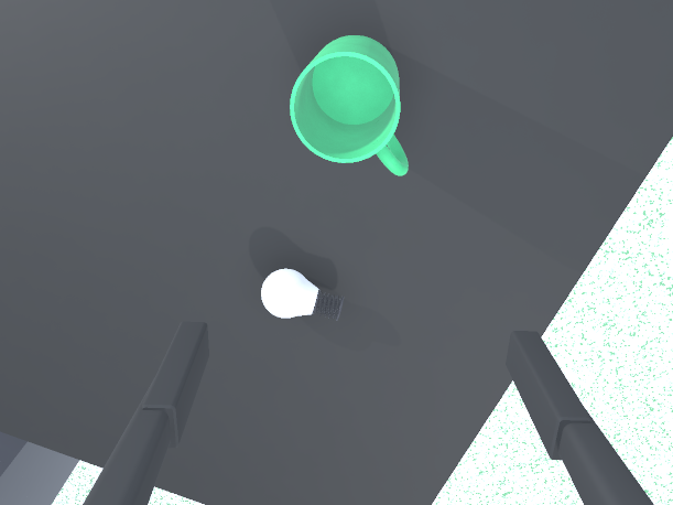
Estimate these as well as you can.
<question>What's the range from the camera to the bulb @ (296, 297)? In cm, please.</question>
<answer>56.6 centimeters</answer>
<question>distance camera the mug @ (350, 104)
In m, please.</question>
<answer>0.523 meters</answer>
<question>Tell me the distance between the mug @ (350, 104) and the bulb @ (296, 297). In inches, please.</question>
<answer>7.2 inches</answer>
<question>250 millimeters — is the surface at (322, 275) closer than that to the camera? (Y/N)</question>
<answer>N</answer>
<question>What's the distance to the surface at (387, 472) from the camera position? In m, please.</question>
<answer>0.707 meters</answer>
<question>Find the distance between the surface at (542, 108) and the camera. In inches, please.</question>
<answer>20.3 inches</answer>
